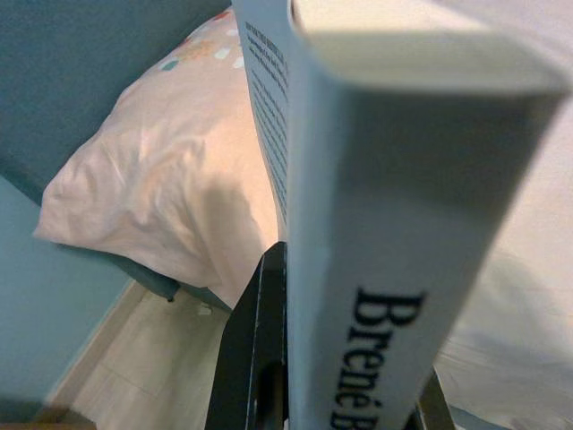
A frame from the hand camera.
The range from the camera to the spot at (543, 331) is 36.5 cm.
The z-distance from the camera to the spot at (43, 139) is 44.8 cm.
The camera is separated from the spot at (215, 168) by 40.5 cm.
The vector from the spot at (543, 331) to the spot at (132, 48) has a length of 61.3 cm.
